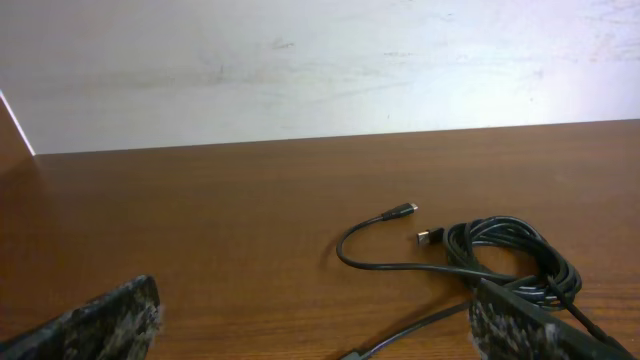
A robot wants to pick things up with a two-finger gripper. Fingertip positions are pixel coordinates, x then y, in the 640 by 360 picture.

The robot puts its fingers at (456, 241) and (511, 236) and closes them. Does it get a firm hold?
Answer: No

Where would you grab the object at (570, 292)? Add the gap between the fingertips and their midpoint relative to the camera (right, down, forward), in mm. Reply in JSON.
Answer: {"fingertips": [[432, 259], [479, 257]], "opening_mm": 47, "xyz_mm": [135, 78, 326]}

